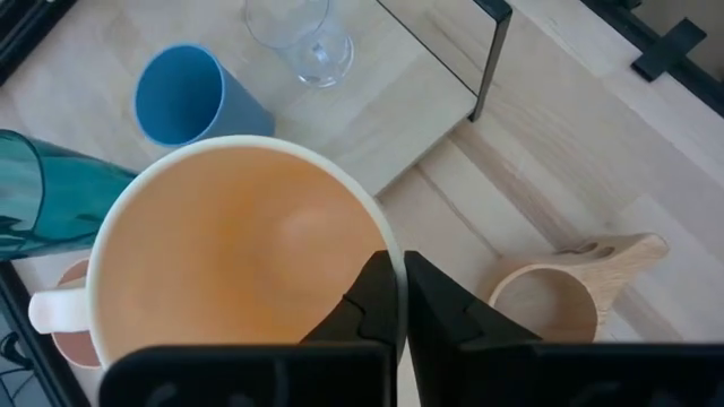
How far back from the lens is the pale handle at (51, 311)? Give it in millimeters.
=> around 111 mm
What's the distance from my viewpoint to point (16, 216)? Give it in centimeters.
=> around 27.9 cm
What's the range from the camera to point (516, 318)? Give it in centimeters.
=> around 34.1 cm
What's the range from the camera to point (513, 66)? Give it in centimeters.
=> around 36.8 cm
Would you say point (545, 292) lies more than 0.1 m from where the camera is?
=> yes
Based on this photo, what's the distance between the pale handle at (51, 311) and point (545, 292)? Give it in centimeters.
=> around 34.5 cm
